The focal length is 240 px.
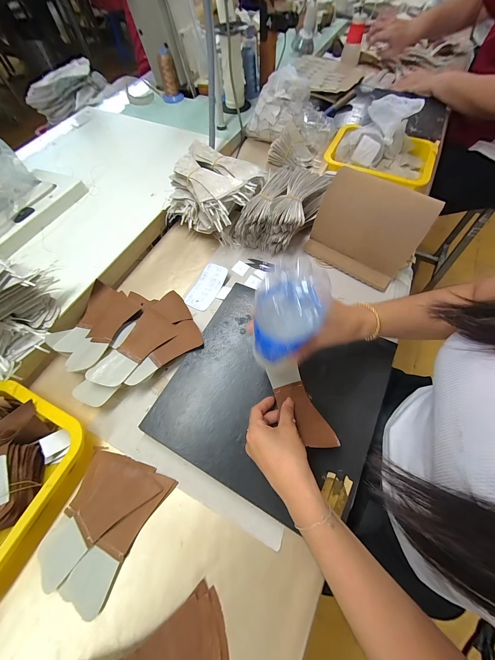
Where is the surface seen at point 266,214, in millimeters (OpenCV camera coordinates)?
(37, -224, 469)

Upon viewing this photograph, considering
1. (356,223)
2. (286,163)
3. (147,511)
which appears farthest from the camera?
(286,163)

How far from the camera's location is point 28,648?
11.08 inches

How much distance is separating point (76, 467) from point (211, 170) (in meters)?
0.589

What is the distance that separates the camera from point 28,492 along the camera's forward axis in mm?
321

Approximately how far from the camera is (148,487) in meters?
0.343

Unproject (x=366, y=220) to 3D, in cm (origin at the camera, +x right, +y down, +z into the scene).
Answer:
(22.6, -20.6, 46.1)

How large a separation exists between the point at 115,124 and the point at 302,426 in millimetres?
990

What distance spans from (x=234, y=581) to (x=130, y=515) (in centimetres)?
15.6

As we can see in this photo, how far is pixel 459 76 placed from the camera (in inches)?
27.19

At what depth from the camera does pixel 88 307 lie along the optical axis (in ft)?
1.575

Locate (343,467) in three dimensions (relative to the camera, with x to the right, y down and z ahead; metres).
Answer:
(0.131, 0.186, 0.330)

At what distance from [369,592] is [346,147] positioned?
807 mm

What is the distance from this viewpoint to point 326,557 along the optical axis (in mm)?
234

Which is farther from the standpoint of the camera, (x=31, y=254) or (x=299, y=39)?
(x=299, y=39)

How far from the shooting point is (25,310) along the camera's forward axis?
41.5 cm

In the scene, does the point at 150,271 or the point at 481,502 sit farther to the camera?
the point at 150,271

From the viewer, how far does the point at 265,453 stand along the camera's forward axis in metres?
0.280

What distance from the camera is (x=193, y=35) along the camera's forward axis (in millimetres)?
734

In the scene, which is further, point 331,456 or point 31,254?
point 31,254

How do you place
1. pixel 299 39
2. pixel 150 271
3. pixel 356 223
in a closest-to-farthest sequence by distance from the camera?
pixel 356 223 < pixel 150 271 < pixel 299 39

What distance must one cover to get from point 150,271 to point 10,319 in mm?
247

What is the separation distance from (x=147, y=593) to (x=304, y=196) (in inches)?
26.57
